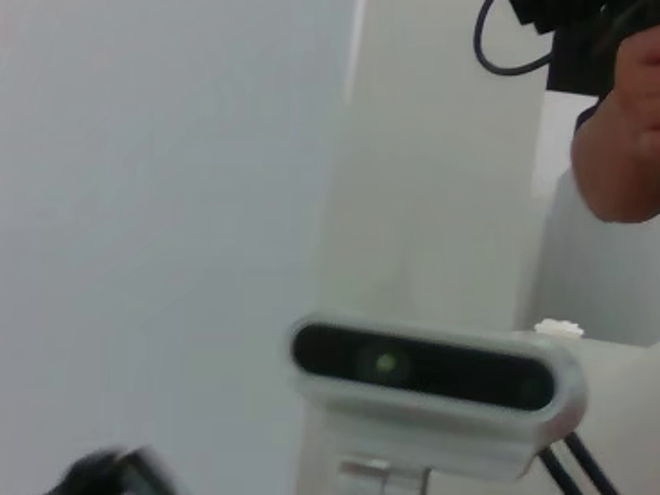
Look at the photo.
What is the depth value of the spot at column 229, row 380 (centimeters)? 72.8 centimeters
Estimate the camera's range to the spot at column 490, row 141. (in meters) 1.891 meters
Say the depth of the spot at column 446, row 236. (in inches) 73.4 inches
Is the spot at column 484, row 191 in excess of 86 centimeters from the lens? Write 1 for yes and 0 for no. 1
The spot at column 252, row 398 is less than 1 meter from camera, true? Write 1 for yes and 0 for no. 1
